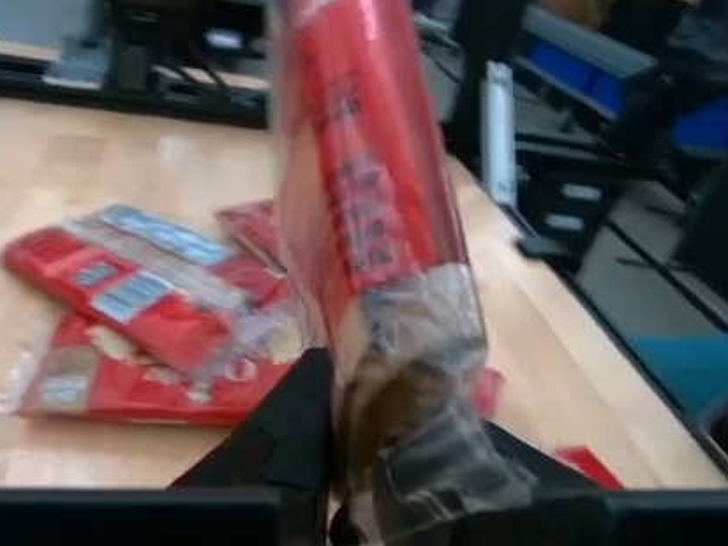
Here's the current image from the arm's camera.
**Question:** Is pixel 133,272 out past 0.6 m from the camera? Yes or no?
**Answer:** no

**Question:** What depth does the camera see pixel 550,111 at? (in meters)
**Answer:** 3.318 m

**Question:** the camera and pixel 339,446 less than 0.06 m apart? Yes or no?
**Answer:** no

